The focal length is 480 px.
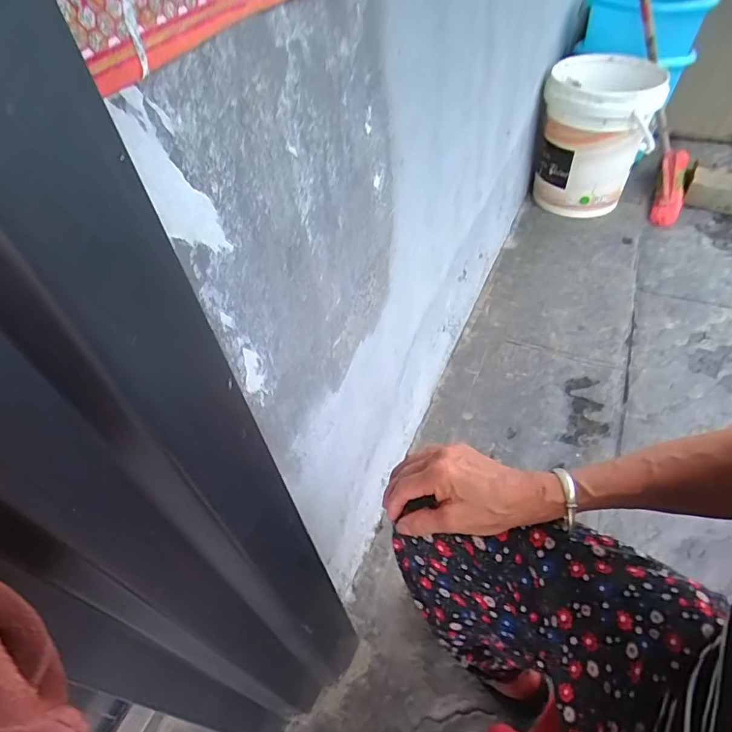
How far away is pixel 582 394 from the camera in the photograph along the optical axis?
1.040 m

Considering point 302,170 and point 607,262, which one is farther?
point 607,262

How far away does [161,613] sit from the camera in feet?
1.155

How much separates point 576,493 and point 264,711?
0.476m

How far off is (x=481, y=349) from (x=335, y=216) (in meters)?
0.752

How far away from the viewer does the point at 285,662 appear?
1.853 ft

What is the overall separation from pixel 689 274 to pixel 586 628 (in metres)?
1.180

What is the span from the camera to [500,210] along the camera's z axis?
1172 millimetres

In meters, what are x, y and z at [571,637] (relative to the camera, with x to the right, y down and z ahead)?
(0.172, 0.227, 0.405)

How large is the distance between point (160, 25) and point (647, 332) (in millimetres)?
1187

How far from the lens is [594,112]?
124.0 centimetres

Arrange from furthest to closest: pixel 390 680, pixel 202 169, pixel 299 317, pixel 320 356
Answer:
pixel 390 680
pixel 320 356
pixel 299 317
pixel 202 169

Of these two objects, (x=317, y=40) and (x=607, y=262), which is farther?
(x=607, y=262)

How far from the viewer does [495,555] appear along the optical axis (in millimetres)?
420

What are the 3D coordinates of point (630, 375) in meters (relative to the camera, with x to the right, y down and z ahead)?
(0.579, 0.022, 1.060)

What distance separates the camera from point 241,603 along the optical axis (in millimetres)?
427

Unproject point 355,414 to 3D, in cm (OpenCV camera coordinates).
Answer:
(-1.4, 6.4, 64.1)

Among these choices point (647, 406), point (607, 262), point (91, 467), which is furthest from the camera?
point (607, 262)

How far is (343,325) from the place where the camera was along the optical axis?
1.782 ft

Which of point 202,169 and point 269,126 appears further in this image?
point 269,126

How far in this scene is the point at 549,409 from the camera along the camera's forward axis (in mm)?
1023

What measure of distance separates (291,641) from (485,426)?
0.586 m

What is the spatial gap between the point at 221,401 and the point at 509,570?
0.951 feet
